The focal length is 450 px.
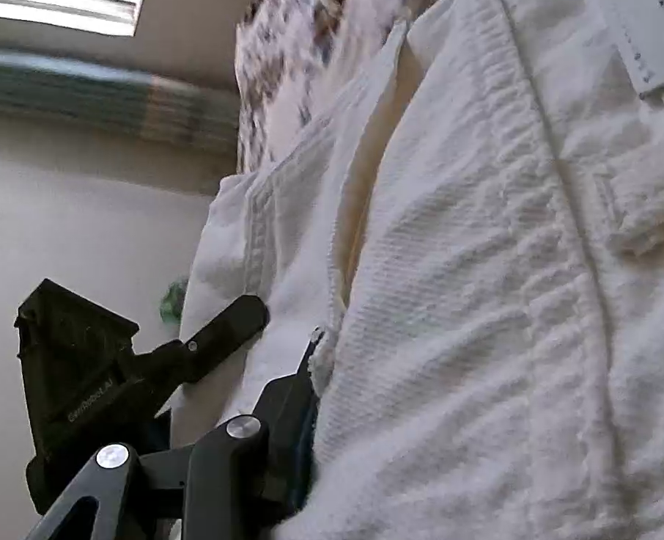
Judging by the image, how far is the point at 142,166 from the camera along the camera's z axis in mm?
2256

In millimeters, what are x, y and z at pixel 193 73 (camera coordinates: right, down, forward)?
(-701, -917, 1977)

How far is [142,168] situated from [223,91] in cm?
60.8

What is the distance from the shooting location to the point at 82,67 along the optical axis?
5.901 feet

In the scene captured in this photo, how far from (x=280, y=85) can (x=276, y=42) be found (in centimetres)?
23.1

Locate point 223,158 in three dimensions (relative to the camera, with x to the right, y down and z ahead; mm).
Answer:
(-596, -576, 2336)

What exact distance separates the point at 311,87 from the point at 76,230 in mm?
1698

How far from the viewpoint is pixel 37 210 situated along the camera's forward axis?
1.87 metres

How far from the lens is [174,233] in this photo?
2215 millimetres

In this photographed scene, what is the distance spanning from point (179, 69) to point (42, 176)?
35.17 inches

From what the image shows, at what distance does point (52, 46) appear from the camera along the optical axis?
68.10 inches

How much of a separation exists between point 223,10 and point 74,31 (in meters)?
0.78

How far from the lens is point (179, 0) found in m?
1.58

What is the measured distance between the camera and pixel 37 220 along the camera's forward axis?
1.86m

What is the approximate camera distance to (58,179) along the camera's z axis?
1.99 metres

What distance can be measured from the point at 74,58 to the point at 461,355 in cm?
243.0

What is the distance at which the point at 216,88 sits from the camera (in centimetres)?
207.6

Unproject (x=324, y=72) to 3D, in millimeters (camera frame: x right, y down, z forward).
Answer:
(-21, -333, 722)
